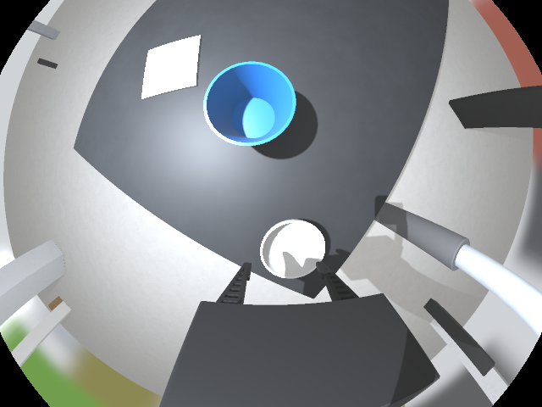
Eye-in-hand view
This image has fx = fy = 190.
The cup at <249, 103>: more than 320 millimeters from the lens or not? Nope
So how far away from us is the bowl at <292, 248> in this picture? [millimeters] 267 millimeters from the camera.
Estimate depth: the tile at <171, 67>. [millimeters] Somewhere near 200 millimeters.
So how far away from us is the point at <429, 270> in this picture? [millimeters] I'd say 1100 millimeters.
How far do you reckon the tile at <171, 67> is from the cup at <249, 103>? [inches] That's roughly 5.7 inches.
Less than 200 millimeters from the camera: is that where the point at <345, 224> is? Nope
